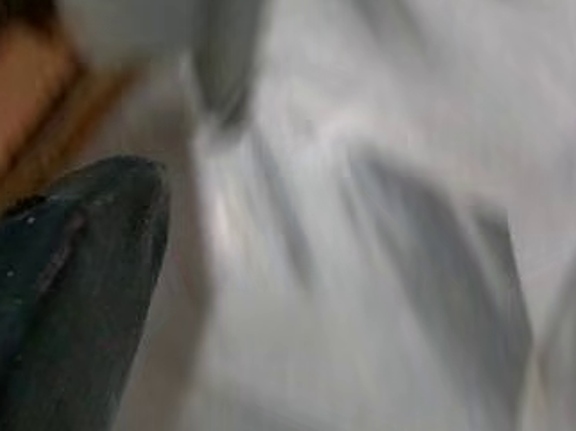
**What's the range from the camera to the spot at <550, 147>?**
I'd say 90.8 cm.

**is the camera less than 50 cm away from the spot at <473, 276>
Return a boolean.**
False

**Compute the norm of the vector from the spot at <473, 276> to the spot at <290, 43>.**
36.5 cm

